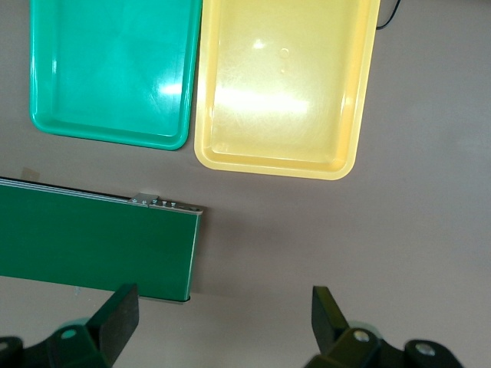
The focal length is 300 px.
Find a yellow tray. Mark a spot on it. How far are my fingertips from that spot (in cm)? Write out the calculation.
Where the fingertips would meet: at (227, 293), depth ≈ 16.4 cm
Yellow tray: at (285, 63), depth ≈ 48.3 cm
Forward = object depth − fingertip depth = 48.3 − 16.4 = 31.9 cm
Right of the fingertips ≈ 7.3 cm
Down from the fingertips ≈ -25.9 cm
Straight-line distance = √(forward² + right² + down²) = √(31.9² + 7.3² + (-25.9)²) = 41.7 cm
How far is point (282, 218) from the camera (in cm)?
53.0
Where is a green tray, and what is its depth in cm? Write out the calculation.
Position in the image: (113, 61)
Opposite edges: (31, 73), (193, 74)
Apparent span = √((193 − 31)² + (74 − 73)²) = 162 px
True span ≈ 25.2 cm
Depth = focal length × true span ÷ apparent span = 300 × 25.2 ÷ 162 = 46.7 cm
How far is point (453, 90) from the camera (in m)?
0.495
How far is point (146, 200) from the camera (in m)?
0.476
